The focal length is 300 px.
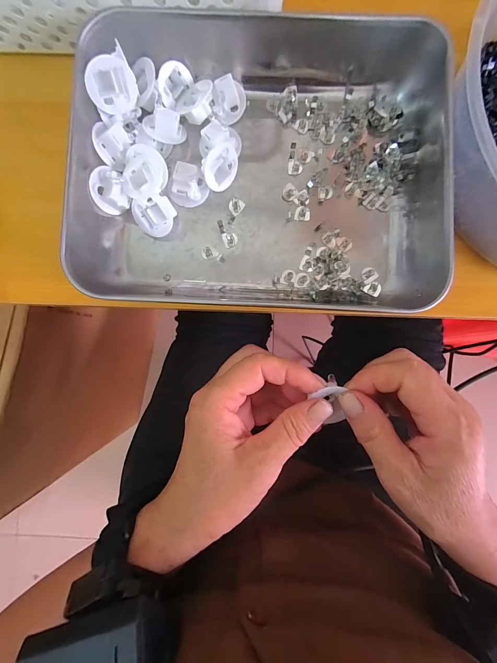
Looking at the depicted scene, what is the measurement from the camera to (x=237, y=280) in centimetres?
24.0

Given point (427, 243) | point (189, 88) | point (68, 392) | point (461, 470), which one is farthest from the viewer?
point (68, 392)

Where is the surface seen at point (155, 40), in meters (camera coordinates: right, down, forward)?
(-0.068, -0.214, 0.224)

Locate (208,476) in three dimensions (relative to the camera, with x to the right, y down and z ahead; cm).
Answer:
(-2.1, 7.8, 16.3)

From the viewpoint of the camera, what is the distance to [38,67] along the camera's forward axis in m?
0.255

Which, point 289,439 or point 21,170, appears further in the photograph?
point 21,170

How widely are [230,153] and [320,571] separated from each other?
0.950ft

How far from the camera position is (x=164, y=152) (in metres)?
0.244

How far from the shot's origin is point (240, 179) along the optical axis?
242 mm

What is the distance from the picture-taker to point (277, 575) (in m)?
0.179

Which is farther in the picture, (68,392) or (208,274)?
(68,392)

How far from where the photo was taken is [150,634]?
13.5cm

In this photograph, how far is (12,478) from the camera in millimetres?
334

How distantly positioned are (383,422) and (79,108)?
0.939ft

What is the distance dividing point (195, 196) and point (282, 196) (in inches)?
2.70

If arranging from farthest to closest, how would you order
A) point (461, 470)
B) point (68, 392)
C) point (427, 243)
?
point (68, 392)
point (427, 243)
point (461, 470)

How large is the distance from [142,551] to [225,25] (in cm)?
35.5

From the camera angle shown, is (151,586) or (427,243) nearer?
(151,586)

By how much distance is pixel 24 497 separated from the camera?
14.19 inches

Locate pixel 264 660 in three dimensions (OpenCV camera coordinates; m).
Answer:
(0.007, 0.143, 0.132)

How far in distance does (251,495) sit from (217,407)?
0.164ft

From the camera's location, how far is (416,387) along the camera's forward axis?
0.540 feet

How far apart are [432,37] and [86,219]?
265 millimetres
